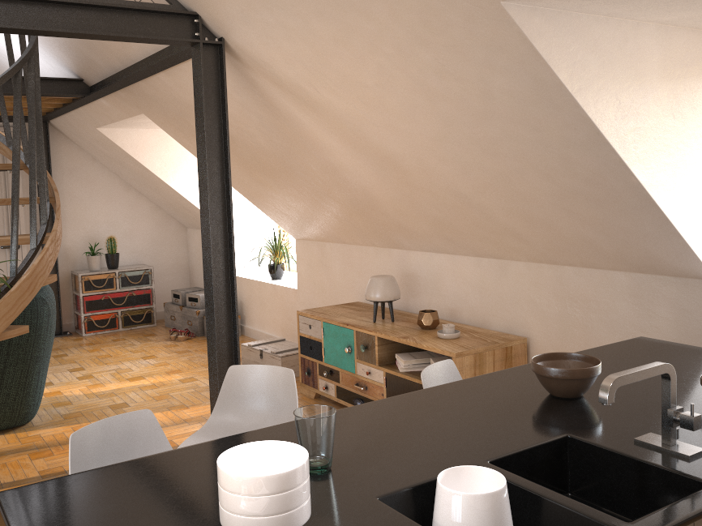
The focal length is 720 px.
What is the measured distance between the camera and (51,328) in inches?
195

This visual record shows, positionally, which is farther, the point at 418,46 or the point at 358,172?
the point at 358,172

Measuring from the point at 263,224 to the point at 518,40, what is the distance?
18.5ft

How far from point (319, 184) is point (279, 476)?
12.2 feet

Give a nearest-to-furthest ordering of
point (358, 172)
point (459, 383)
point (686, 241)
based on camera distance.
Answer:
1. point (459, 383)
2. point (686, 241)
3. point (358, 172)

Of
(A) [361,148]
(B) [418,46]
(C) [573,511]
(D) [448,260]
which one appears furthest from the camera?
(D) [448,260]

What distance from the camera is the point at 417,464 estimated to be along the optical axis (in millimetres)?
1742

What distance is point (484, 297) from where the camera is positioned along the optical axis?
4.59m

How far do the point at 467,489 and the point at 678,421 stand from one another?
58cm

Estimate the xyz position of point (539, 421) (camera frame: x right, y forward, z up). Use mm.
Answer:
(522, 2021, -438)

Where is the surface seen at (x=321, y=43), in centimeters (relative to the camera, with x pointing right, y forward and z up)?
(-14, 330, 102)

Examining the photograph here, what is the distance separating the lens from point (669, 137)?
120 inches

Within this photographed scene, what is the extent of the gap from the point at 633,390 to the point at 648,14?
1467 millimetres

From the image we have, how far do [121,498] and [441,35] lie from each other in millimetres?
2031

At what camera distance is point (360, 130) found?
3893 mm

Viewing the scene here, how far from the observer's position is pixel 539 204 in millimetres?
3566

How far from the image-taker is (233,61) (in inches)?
156

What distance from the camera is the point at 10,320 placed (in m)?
3.70

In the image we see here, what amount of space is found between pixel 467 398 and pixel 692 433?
629mm

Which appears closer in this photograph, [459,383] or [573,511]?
[573,511]

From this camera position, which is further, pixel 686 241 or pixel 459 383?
pixel 686 241

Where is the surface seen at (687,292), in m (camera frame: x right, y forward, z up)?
(1.59, 3.45, -0.14)

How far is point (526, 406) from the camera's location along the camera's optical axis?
2149mm
